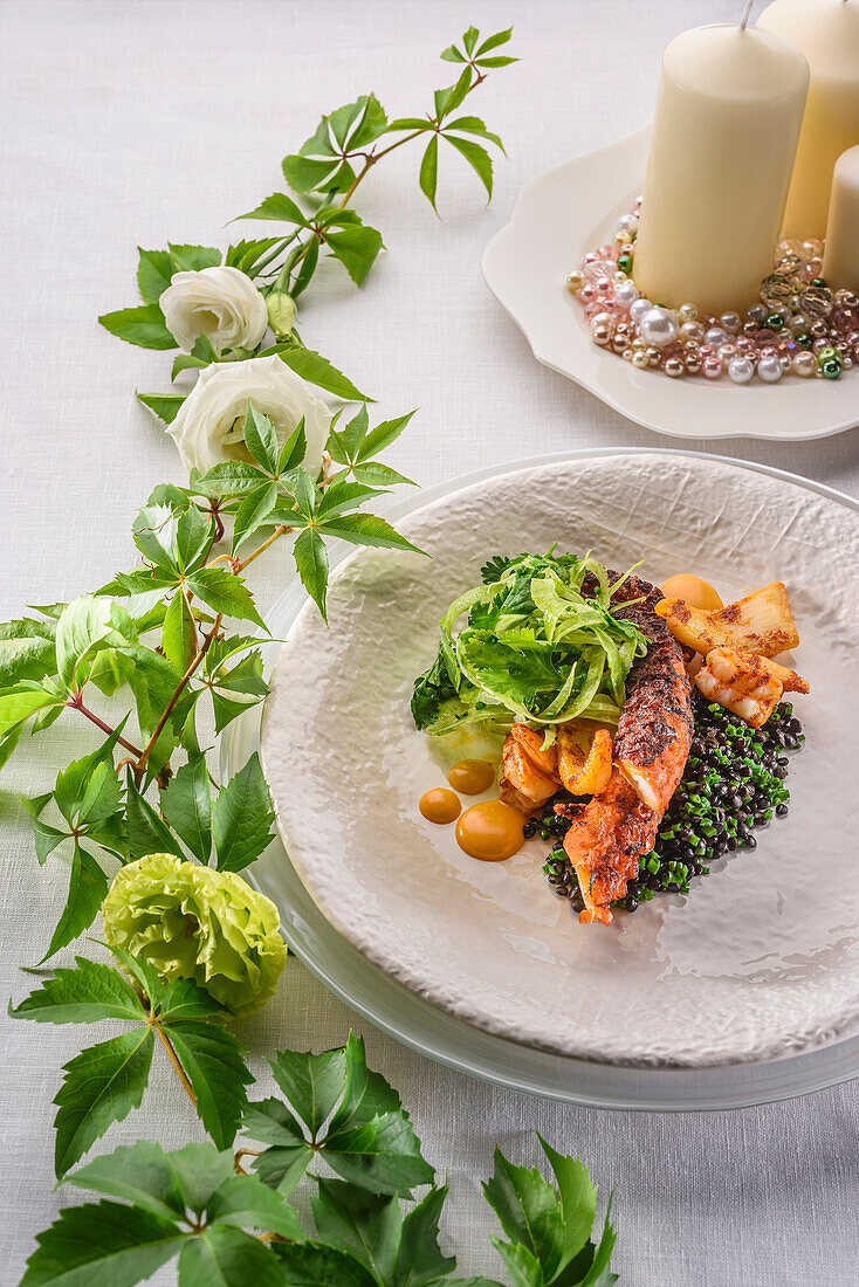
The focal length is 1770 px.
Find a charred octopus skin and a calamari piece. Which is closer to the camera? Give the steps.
Charred octopus skin: pixel (636, 761), depth ≈ 67.0 cm
Calamari piece: pixel (735, 623), depth ≈ 74.1 cm
Comparison: 67.0 < 74.1
Closer to the camera: charred octopus skin
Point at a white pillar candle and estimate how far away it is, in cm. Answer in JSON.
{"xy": [719, 165], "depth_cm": 84.1}
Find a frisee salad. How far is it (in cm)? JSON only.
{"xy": [530, 651], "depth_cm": 69.9}
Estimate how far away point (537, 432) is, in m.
0.876
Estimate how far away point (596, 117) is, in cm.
104.5
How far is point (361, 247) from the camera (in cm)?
94.1
